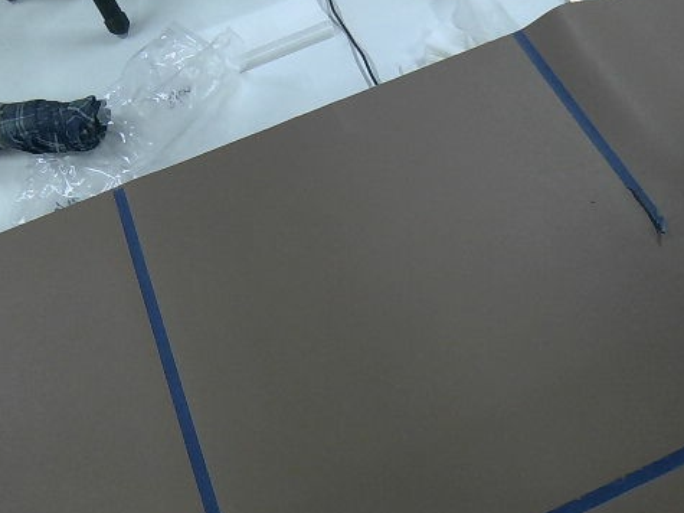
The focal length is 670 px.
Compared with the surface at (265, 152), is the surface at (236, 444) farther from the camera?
no
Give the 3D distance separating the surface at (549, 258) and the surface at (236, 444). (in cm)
27.8 cm
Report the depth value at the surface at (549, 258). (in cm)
52.4 cm
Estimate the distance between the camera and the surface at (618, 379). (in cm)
47.1 cm
